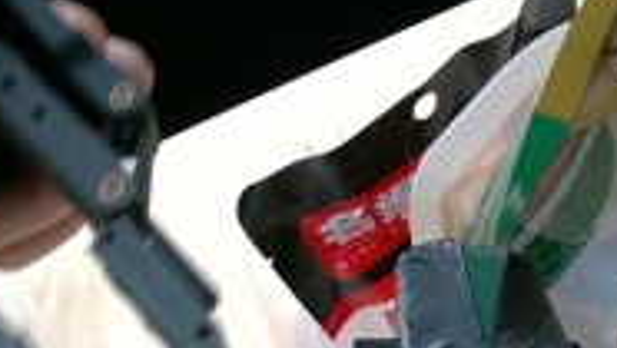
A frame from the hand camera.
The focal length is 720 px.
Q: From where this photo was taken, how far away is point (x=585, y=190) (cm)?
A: About 11.7 cm.
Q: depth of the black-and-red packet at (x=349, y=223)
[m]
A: About 0.208 m.
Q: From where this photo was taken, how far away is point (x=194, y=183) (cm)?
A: About 52.0 cm.
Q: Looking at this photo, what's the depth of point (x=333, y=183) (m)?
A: About 0.195 m.
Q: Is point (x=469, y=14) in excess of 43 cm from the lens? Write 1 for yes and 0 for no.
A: 1
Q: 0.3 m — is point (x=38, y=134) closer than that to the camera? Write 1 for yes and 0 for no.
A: 1
